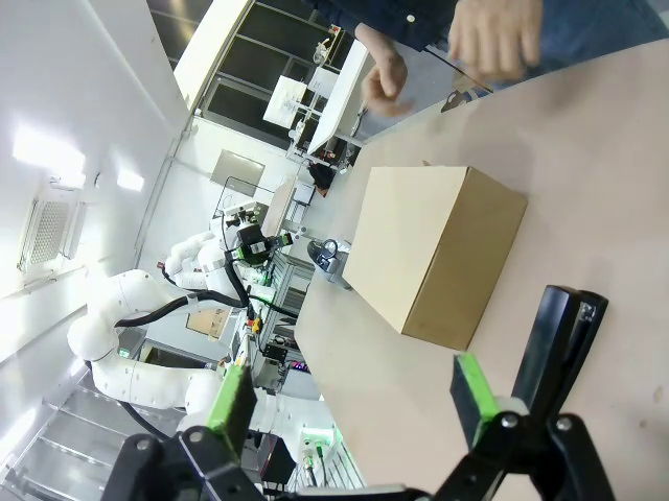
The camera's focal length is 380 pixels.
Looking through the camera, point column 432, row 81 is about 2936 millimeters away.
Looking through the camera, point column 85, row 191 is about 2860 millimeters away.
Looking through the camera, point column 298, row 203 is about 5730 millimeters away.
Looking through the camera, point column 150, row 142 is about 4199 millimeters away.
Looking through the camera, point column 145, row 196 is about 4907 millimeters away.
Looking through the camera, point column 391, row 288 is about 425 millimeters away.
